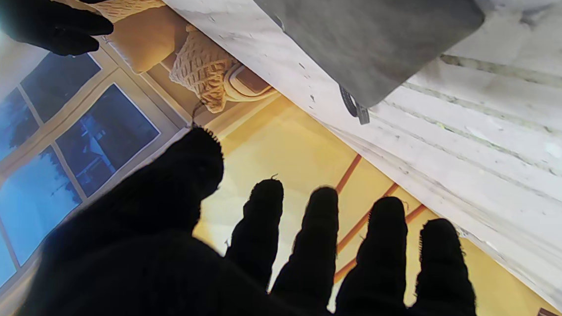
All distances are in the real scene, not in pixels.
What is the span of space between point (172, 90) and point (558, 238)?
2.389 ft

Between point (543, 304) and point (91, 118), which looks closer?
point (543, 304)

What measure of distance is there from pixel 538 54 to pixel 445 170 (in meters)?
0.214

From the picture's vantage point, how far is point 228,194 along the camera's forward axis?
54.7cm

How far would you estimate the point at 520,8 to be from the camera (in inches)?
5.09

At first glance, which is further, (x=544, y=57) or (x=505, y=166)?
(x=505, y=166)

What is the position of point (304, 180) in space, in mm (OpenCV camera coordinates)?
(48, 47, 554)

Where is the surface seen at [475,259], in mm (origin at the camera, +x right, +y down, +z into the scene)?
(349, 182, 476)

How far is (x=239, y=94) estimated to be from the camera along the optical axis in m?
0.648

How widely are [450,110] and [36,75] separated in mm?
1051

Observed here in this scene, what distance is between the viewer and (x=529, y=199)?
0.822 ft

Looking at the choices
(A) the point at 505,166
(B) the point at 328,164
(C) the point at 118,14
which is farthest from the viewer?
(C) the point at 118,14

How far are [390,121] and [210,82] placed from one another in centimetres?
47.9

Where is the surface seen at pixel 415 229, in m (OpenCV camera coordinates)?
(0.254, 0.135, 0.507)

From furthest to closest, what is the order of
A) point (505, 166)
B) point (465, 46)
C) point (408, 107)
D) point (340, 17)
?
point (408, 107) > point (505, 166) > point (340, 17) > point (465, 46)

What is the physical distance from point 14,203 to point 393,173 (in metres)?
0.872

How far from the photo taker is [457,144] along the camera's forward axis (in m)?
0.267

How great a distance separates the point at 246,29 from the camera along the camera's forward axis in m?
0.427

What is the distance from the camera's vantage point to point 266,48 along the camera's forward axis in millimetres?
424

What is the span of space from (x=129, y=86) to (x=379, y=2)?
707 mm

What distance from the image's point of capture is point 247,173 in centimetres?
56.2

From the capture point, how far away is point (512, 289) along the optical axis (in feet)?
1.487

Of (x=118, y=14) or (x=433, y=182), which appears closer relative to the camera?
(x=433, y=182)
